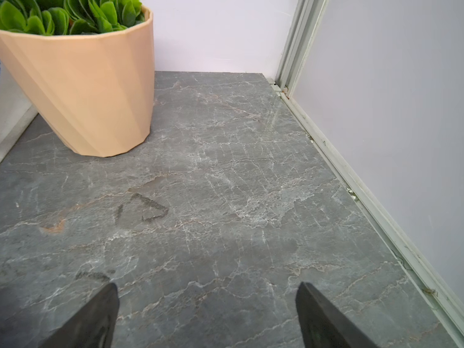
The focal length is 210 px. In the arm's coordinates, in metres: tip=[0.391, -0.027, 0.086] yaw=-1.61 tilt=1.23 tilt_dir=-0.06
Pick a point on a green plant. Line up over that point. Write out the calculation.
Green plant: at (82, 83)
Where the gripper would land: (201, 330)
Error right in the picture ≈ -0.104 m
Error up in the picture ≈ 0.136 m
Picture right, in the arm's axes = (cos(yaw), sin(yaw)) = (cos(-1.61), sin(-1.61)) = (-0.039, -0.999)
Picture up, in the arm's axes = (-sin(yaw), cos(yaw)) = (0.999, -0.039)
Move = error right * picture right + error up * picture up = -0.104 * (-0.039, -0.999) + 0.136 * (0.999, -0.039) = (0.140, 0.099) m
New position = tip + move = (0.391, -0.027) + (0.140, 0.099) = (0.531, 0.072) m
Distance to move = sqrt(0.140^2 + 0.099^2) = 0.171 m
Lined up to begin with (within 0.02 m)? 0.171 >= 0.02, so no
